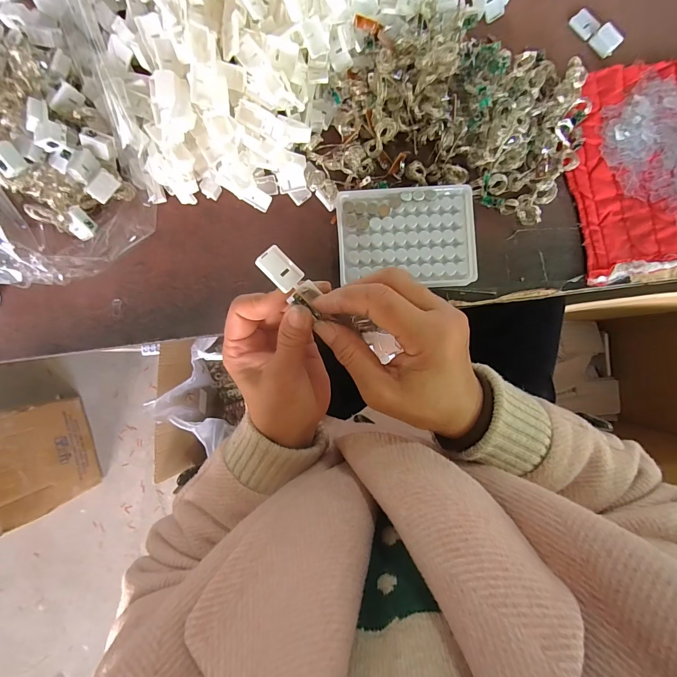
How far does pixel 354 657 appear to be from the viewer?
17.8 centimetres

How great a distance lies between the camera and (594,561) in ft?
0.568

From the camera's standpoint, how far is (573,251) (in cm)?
36.3

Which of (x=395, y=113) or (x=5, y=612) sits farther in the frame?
(x=5, y=612)

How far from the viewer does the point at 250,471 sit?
0.894 feet

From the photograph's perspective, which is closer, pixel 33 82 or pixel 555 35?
pixel 33 82

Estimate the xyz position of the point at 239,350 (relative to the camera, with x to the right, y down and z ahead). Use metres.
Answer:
(-0.071, 0.009, 0.249)

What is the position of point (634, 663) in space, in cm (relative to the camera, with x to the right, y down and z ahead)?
(12.8, 14.1, 15.1)

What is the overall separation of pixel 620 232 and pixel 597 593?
0.343 meters

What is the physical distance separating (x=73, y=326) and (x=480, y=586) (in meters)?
0.414

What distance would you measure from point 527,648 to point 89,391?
1247 millimetres

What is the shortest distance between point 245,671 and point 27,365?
1.331 meters

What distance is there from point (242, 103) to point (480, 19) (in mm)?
269

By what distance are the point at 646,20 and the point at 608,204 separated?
0.205 m

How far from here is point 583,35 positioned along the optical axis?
371 mm

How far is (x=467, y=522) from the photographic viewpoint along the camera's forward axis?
7.14 inches

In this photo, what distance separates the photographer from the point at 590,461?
0.845 feet

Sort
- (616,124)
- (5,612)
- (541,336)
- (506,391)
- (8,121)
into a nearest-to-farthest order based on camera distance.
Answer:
(506,391), (8,121), (616,124), (541,336), (5,612)

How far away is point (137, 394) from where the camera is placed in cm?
108.4

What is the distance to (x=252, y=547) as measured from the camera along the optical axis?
218mm

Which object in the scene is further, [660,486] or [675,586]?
[660,486]

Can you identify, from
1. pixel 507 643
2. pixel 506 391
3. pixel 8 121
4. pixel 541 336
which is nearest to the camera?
pixel 507 643

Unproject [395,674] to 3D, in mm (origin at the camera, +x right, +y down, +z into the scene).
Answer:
(26, 156, 162)
